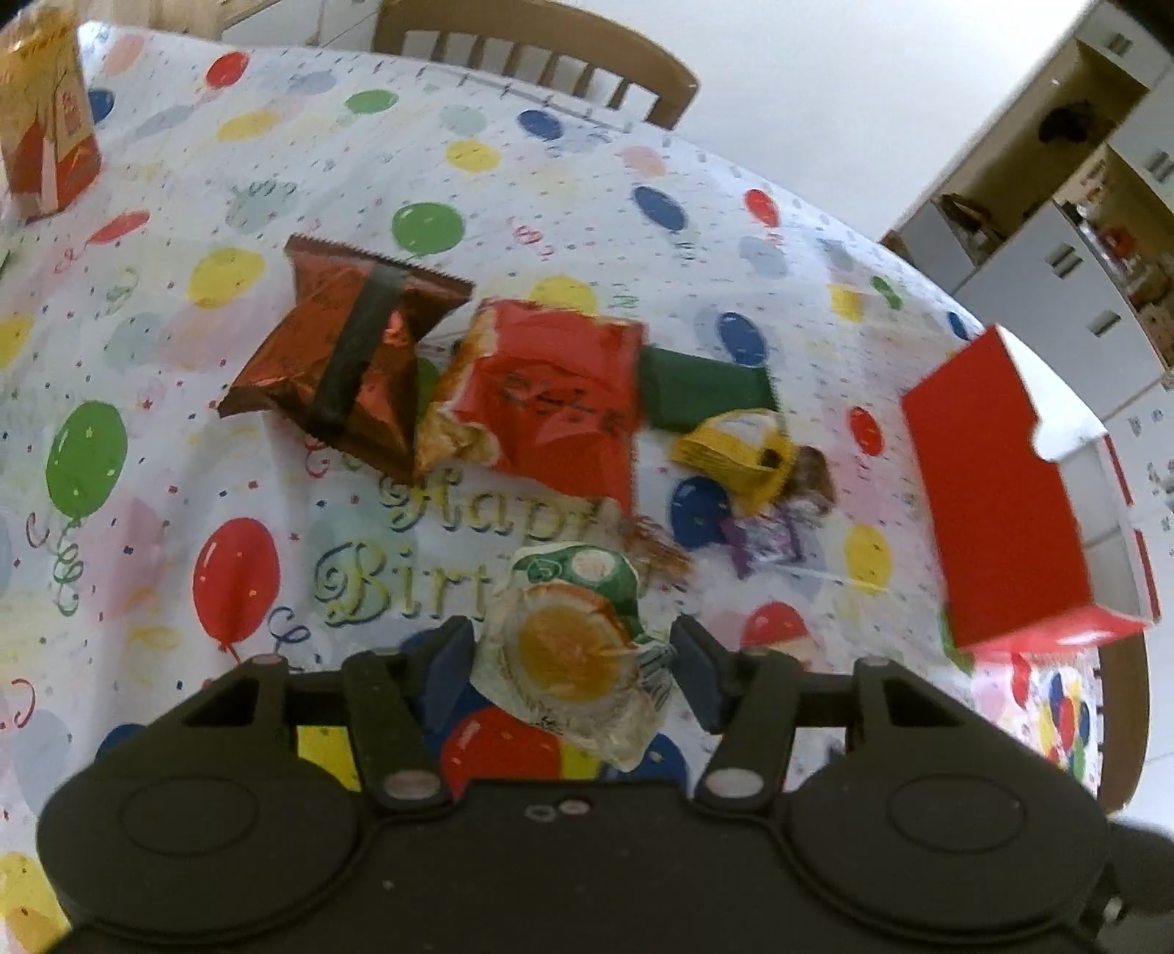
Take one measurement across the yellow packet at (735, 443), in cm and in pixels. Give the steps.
True size ≈ 4.5 cm
Edge pixels: (707, 420), (784, 485)
Apparent size = sqrt((784 - 707)^2 + (485 - 420)^2) = 101 px
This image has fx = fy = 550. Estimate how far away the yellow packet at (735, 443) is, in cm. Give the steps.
Depth = focal length * true size / apparent size = 550 * 4.5 / 101 = 24.5 cm
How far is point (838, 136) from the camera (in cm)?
89.0
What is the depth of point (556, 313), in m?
0.196
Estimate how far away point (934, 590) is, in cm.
29.0
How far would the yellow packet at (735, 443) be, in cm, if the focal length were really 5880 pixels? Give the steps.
Depth = focal length * true size / apparent size = 5880 * 4.5 / 101 = 262.0 cm
